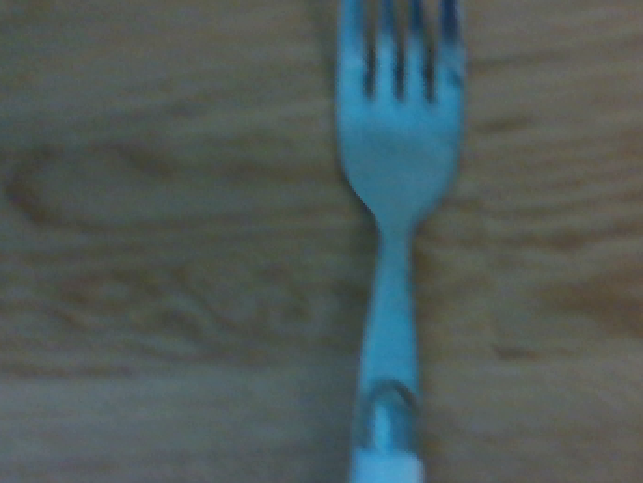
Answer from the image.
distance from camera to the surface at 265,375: 10 inches
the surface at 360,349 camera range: 10 inches
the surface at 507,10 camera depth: 10 inches
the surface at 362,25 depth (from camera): 10 inches
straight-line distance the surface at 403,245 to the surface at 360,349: 1 inch
